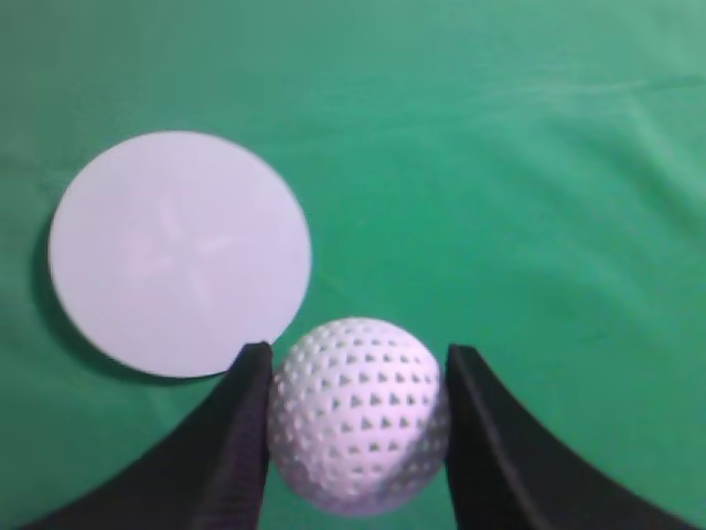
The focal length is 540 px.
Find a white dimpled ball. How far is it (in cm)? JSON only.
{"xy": [359, 419], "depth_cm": 9.8}
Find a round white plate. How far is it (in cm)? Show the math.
Pixel: (180, 243)
Edges: (69, 317), (287, 188)
Size in pixels = sqrt((287 - 69)^2 + (317 - 188)^2) = 253 px
Actual size ≈ 11.9 cm
Distance from the camera = focal length * actual size / size in pixels = 540 * 11.9 / 253 = 25.4 cm
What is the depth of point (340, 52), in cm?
26.7
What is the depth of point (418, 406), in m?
0.101
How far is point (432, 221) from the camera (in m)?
0.267
